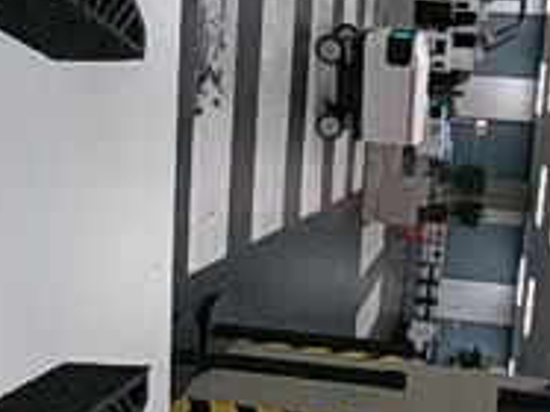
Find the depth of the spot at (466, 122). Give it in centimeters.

roughly 1039.3 cm

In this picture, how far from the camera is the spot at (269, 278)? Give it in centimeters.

roughly 365.8 cm

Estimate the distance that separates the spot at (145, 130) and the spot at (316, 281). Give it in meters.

roughly 4.257 m

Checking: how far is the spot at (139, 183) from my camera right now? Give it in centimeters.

roughly 59.5 cm

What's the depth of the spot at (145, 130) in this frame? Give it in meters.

roughly 0.594 m

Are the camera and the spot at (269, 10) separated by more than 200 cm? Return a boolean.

true

